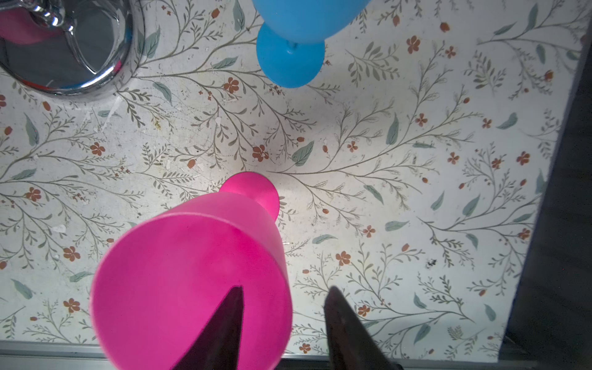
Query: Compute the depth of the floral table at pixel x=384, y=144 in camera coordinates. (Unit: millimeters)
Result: Estimated at 250 mm.
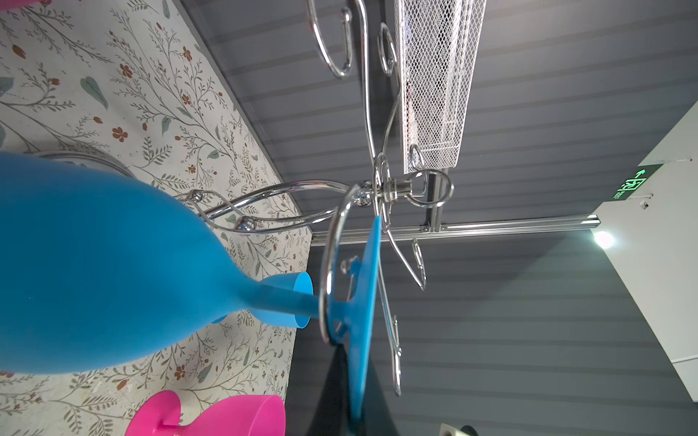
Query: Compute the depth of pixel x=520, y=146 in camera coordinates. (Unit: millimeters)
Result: Estimated at 604 mm.
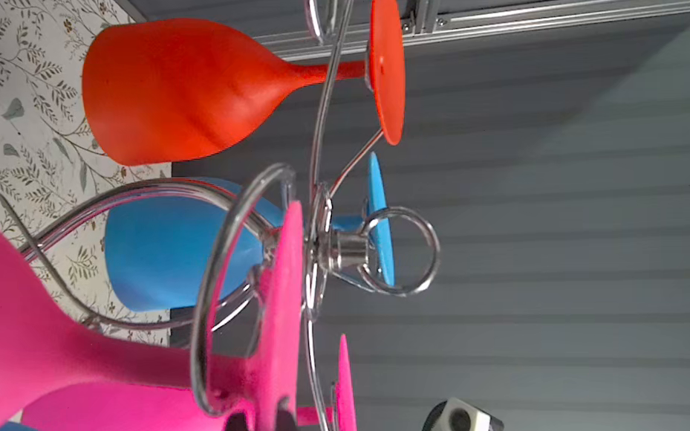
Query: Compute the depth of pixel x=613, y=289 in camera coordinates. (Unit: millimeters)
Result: Estimated at 840 mm.
